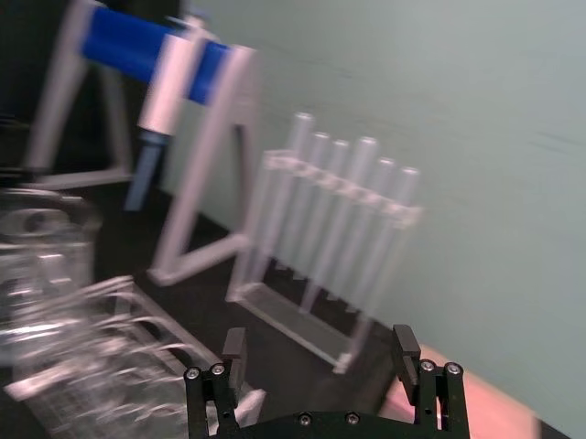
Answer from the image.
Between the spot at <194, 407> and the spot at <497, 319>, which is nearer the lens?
spot at <194, 407>
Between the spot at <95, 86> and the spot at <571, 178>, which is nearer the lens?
spot at <571, 178>
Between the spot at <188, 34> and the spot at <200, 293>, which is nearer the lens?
spot at <188, 34>
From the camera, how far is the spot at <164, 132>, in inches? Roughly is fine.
16
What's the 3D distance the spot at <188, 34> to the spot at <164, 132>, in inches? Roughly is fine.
4
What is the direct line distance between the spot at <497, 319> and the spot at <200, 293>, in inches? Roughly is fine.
22
